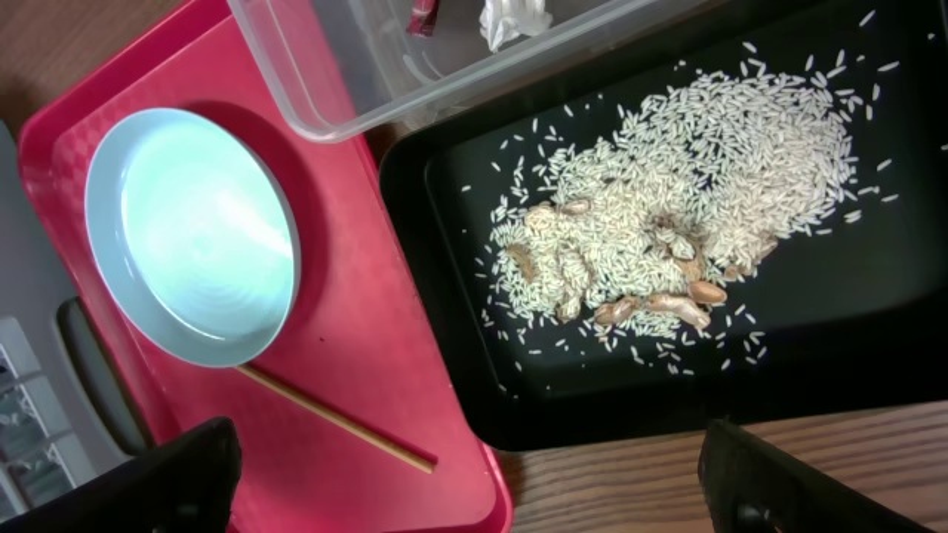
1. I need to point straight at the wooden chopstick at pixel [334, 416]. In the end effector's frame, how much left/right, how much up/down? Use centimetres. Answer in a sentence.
The sideways and vertical offset from the gripper's axis to the wooden chopstick at pixel [334, 416] is 10.2 centimetres to the left and 18.0 centimetres down.
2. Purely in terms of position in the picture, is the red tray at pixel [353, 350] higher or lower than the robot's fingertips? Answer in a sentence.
The red tray at pixel [353, 350] is higher in the picture.
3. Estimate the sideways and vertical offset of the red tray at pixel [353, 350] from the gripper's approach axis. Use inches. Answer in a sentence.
To center the red tray at pixel [353, 350] on the tool axis, the gripper moves 3.3 inches to the left and 4.9 inches down.
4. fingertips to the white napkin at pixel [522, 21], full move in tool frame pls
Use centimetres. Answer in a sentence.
Using the gripper's own axes, the move from the fingertips to the white napkin at pixel [522, 21] is 2.4 centimetres to the right, 8.2 centimetres up and 18.1 centimetres forward.
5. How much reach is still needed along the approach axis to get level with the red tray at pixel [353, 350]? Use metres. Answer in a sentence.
Along where the gripper points, the separation between its tips and the red tray at pixel [353, 350] is 0.211 metres.
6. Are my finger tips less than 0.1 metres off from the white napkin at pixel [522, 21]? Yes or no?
No.
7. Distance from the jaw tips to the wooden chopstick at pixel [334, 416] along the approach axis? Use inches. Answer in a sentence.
The fingertips would draw even with the wooden chopstick at pixel [334, 416] after a forward move of 8.1 inches.
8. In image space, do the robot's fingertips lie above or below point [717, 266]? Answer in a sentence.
The robot's fingertips appear below point [717, 266] in the 2D image.
